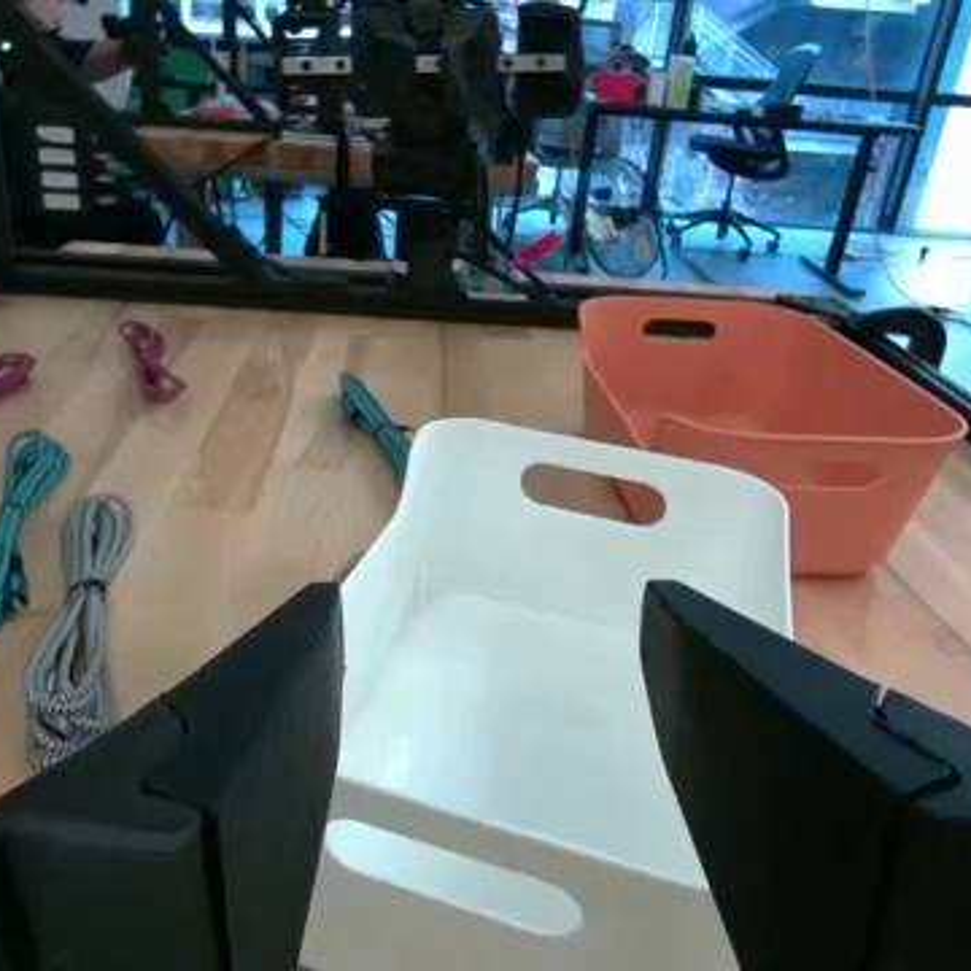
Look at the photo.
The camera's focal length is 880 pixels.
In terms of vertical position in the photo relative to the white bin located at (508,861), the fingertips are further up.
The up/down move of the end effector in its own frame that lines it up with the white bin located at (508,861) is 3 inches down.
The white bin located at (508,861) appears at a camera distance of 7 inches.
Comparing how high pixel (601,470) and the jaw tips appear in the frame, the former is higher.
